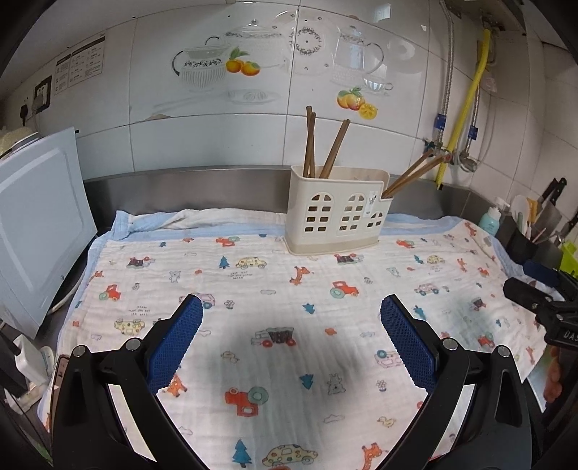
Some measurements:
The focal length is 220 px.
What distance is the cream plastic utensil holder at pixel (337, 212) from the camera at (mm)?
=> Seen from the camera, the cream plastic utensil holder at pixel (337, 212) lies at a depth of 356 mm.
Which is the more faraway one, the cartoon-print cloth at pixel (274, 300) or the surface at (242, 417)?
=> Of the cartoon-print cloth at pixel (274, 300) and the surface at (242, 417), the one sitting further away is the cartoon-print cloth at pixel (274, 300).
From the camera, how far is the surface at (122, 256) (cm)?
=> From the lens, the surface at (122, 256) is about 32.2 cm away.
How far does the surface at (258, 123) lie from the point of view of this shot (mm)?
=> The z-distance from the camera to the surface at (258, 123) is 394 mm.
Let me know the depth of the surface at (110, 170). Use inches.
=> In camera coordinates, the surface at (110, 170) has a depth of 14.2 in.
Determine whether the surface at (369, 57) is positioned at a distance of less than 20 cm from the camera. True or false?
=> False
